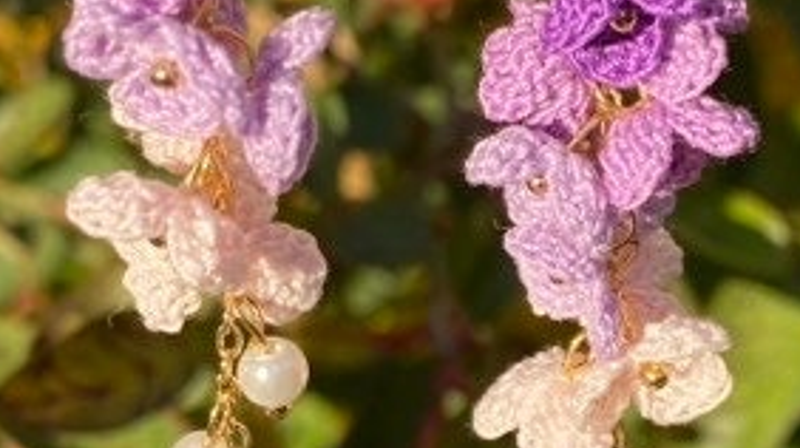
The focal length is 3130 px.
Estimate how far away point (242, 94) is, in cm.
16.2
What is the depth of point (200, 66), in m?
0.160
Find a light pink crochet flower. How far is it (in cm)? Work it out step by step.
Position in the image: (200, 248)
Edges: (66, 208), (321, 287)
Apparent span = √((321 - 66)² + (287 - 208)²) = 267 px
Physical span ≈ 1.4 cm
Depth = focal length · physical span / apparent span = 3130 · 1.4 / 267 = 16.4 cm
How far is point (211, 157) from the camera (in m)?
0.168
